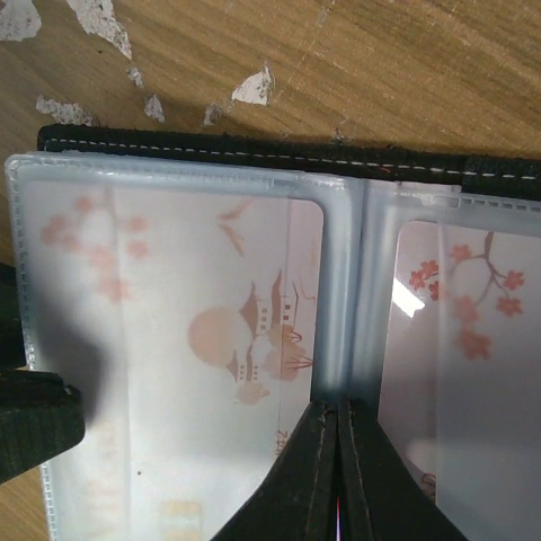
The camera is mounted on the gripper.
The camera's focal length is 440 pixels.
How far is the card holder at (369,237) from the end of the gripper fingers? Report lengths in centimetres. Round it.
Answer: 4 cm
